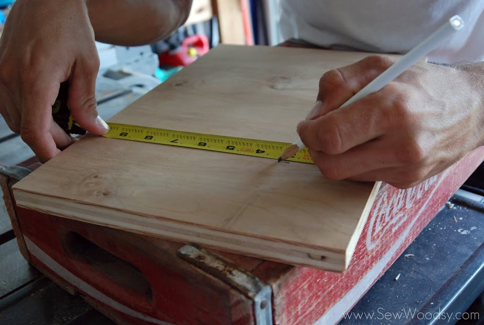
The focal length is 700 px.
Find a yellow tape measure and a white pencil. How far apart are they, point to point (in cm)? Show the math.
Yellow tape measure: pixel (204, 142), depth ≈ 63.4 cm
White pencil: pixel (394, 71), depth ≈ 50.6 cm
Difference in the image plane ≈ 15.2 cm
Depth difference = 63.4 - 50.6 = 12.8 cm
Straight-line distance = sqrt(difference in the image plane^2 + depth difference^2) = sqrt(15.2^2 + 12.8^2) = 19.9 cm
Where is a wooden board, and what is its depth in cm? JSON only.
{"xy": [215, 178], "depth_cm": 57.6}
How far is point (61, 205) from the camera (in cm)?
57.6
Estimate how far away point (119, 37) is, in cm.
82.9
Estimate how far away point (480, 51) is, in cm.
79.4
